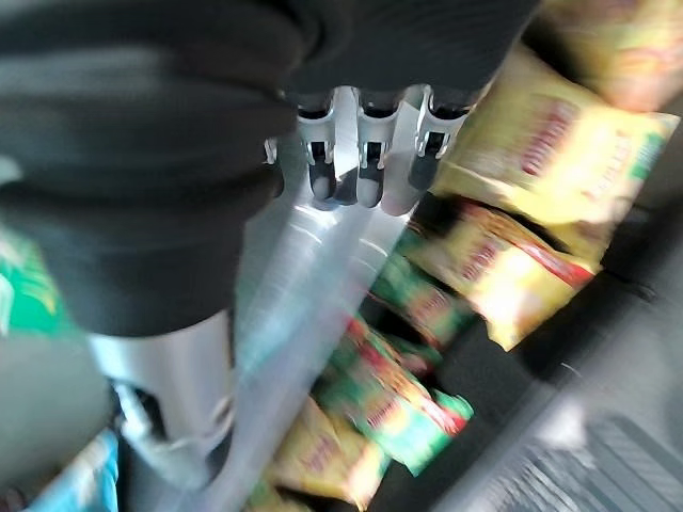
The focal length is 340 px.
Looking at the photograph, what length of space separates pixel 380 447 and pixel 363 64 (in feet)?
1.90

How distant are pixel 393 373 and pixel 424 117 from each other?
1.541 feet

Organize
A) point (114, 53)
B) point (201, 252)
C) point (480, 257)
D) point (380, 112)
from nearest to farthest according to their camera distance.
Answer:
point (114, 53)
point (201, 252)
point (380, 112)
point (480, 257)

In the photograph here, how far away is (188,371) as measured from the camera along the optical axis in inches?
2.89

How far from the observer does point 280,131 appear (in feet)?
0.21

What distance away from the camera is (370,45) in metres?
0.06

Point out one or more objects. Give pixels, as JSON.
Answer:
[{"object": "green bag", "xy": [398, 397]}]

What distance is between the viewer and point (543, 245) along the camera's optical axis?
43.4cm

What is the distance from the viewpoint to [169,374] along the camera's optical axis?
72 millimetres

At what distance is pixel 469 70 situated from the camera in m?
0.07

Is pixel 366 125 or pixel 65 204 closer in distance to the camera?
pixel 65 204

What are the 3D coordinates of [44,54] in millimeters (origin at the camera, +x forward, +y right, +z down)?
(39, -33, -25)

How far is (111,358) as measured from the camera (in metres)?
0.07

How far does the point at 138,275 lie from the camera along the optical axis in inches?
2.37

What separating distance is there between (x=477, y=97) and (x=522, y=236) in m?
0.40

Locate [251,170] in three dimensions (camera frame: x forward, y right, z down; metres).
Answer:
(0.062, -0.014, -0.019)

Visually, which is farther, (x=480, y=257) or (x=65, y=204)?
(x=480, y=257)

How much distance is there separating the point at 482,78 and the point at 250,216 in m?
0.06
